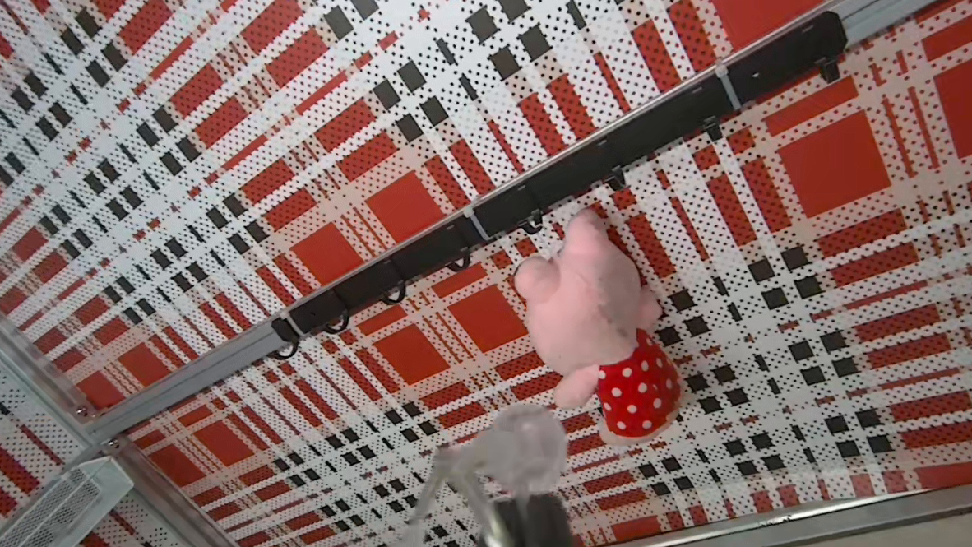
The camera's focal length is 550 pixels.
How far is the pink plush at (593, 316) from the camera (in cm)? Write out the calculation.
Real size ≈ 18.4 cm
Edges: (564, 239), (640, 442)
Size in pixels = √((640 − 564)² + (442 − 239)²) = 217 px
Distance from the camera = focal length × real size ÷ size in pixels = 550 × 18.4 ÷ 217 = 46.6 cm
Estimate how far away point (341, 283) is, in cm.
57.1
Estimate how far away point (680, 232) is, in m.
0.52
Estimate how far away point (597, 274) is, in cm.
46.4
